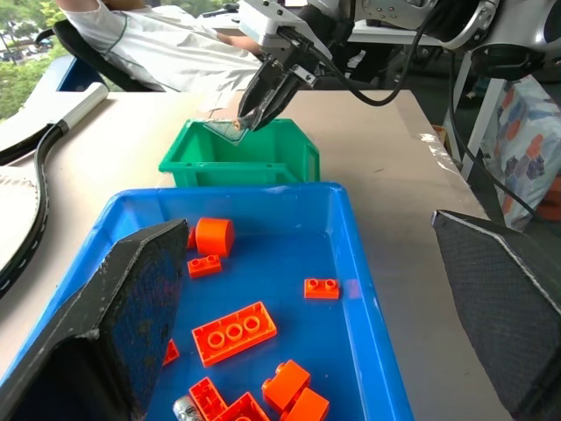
camera to point (360, 183) distance pls
Give it in m. Number only.

0.442

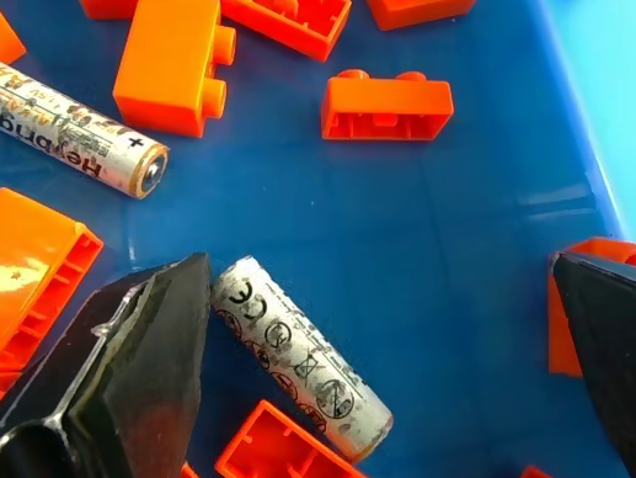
camera to point (484, 196) distance pls
Give it in m. Number only.

0.130

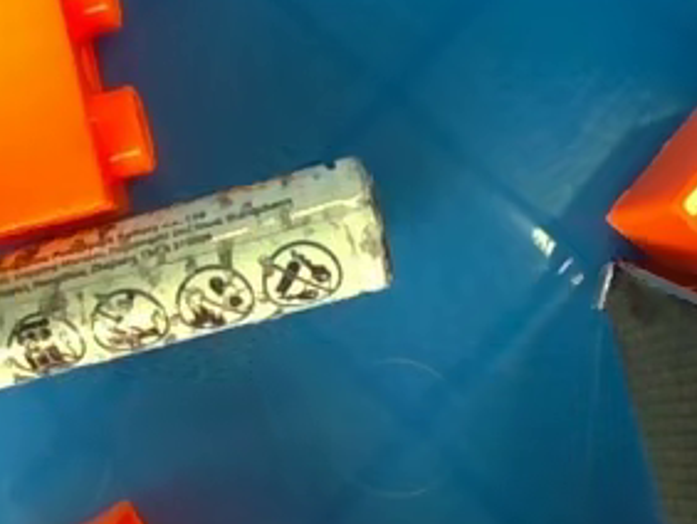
camera to point (648, 406) distance pls
Give it in m. Number only.

0.100

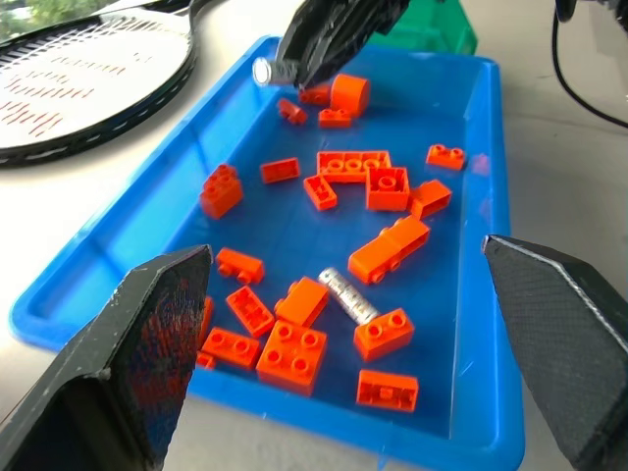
camera to point (304, 65) distance pls
Give it in m. Number only.

0.222

